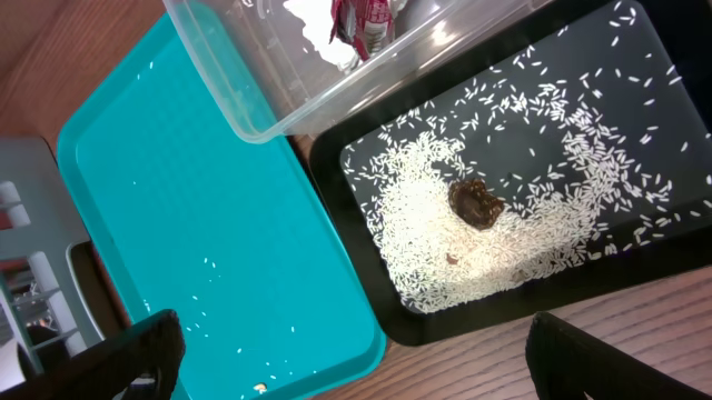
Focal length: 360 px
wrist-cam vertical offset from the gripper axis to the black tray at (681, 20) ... Up: 3.1 inches.
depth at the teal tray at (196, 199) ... 15.6 inches.
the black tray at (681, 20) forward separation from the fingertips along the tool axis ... 7.3 inches.
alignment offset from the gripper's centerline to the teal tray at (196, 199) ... Left: 6.9 inches, down: 3.7 inches.
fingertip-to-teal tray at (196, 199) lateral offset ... Left: 6.9 inches.
